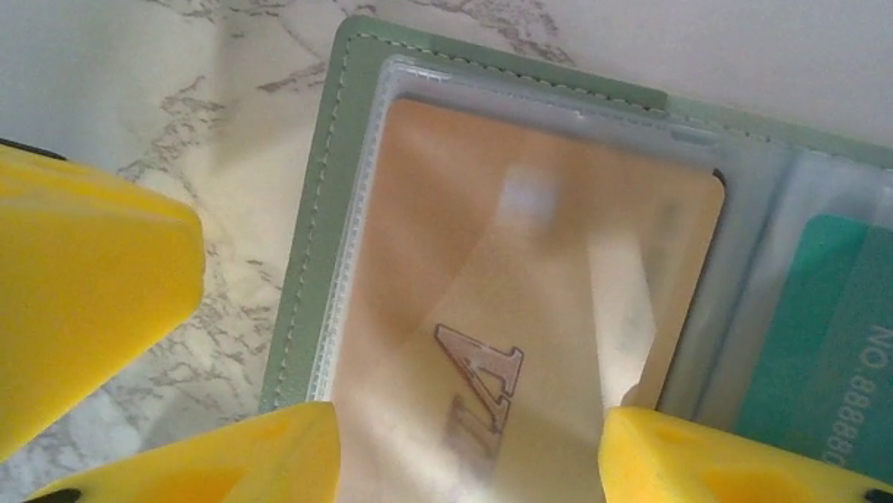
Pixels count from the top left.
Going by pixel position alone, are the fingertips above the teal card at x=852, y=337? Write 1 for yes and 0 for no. 0.
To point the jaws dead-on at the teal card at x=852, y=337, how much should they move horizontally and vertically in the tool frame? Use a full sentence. The in-plane displacement between the gripper axis and the teal card at x=852, y=337 amounts to 5.3 centimetres to the right and 2.2 centimetres up.
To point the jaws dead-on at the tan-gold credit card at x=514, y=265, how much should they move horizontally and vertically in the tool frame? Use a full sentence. The in-plane displacement between the gripper axis and the tan-gold credit card at x=514, y=265 amounts to 0.7 centimetres to the right and 2.4 centimetres up.
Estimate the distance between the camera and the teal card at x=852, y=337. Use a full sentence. The range from the camera to the teal card at x=852, y=337 is 8.1 centimetres.
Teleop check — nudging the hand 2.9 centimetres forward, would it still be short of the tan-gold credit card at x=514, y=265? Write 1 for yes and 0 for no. 0
